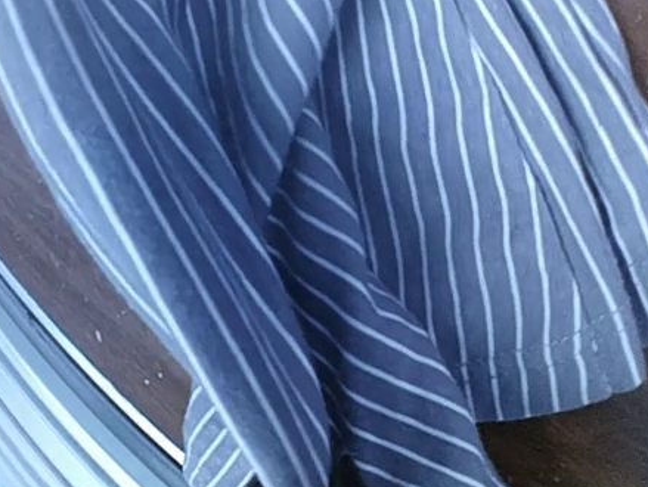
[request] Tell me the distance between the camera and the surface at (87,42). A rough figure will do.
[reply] 73 millimeters
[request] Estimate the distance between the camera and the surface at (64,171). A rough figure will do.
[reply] 70 millimeters
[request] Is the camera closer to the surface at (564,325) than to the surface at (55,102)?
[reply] nope
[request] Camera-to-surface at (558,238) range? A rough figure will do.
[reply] 96 millimeters
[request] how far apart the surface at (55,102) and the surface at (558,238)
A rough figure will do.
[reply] 97 millimeters
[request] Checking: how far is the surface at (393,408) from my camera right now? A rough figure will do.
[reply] 97 millimeters
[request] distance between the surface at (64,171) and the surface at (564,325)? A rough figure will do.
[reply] 99 millimeters
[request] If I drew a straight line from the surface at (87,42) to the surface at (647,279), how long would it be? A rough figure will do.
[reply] 116 millimeters
